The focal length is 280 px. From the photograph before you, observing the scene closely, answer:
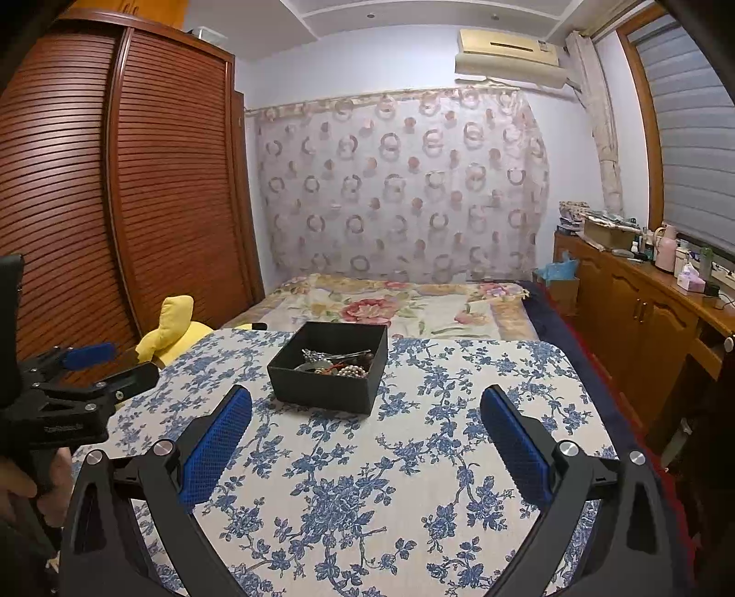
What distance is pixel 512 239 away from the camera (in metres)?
1.90

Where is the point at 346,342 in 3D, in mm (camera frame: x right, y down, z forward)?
(-29, 49, 428)

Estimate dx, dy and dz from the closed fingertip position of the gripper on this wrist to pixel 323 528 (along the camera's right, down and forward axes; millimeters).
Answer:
(-38, 151, 59)

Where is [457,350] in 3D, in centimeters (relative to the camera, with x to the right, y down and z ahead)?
(14.5, 6.4, 42.8)

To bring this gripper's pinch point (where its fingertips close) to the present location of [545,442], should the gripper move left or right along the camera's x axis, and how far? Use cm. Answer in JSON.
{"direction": "right", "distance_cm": 5.4}

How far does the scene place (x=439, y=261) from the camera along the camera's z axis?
83.82 inches

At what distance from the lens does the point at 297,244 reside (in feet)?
7.54

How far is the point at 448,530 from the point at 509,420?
0.17m

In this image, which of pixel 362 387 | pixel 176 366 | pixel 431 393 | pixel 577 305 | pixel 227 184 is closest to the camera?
pixel 362 387

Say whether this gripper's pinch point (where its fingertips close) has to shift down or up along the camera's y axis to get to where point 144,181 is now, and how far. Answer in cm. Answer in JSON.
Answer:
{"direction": "up", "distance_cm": 48.8}

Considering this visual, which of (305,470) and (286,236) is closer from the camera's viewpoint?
(305,470)

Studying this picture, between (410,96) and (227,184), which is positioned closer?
(227,184)

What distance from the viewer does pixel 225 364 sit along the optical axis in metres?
0.44

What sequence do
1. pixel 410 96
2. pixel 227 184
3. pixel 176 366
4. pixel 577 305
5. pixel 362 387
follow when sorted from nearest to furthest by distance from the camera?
pixel 362 387 < pixel 176 366 < pixel 227 184 < pixel 577 305 < pixel 410 96

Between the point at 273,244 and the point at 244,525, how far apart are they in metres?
2.39

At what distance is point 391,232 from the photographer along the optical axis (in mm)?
2112

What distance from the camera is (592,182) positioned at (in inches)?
60.66

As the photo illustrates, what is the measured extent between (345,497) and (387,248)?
2.06m

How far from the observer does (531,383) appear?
33.2cm

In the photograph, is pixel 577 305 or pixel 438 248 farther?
pixel 438 248

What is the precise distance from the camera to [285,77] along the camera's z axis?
1734 millimetres

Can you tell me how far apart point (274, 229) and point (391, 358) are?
2165 millimetres

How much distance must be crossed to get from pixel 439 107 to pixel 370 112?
51.7 centimetres

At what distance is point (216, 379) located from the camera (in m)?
0.40

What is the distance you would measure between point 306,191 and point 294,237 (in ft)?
1.33

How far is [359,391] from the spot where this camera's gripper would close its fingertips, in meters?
0.18

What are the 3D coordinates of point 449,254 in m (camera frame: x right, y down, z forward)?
(0.645, -0.427, 2.087)
